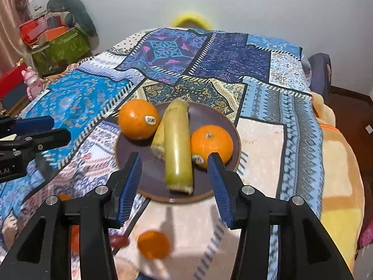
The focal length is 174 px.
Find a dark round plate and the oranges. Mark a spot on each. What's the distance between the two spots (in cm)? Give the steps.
Dark round plate: pixel (147, 176), depth ≈ 23.7 cm
Oranges: pixel (138, 118), depth ≈ 25.6 cm
Difference in the image plane ≈ 8.4 cm
Depth difference = 25.6 − 23.7 = 1.9 cm
Distance = √(difference in the image plane² + depth difference²) = √(8.4² + 1.9²) = 8.6 cm
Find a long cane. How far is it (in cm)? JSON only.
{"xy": [177, 145], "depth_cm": 21.4}
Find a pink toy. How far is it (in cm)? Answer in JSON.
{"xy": [31, 82], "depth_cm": 71.8}
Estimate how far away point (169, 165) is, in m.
0.204
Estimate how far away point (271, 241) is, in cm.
15.2
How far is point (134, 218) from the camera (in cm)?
19.6
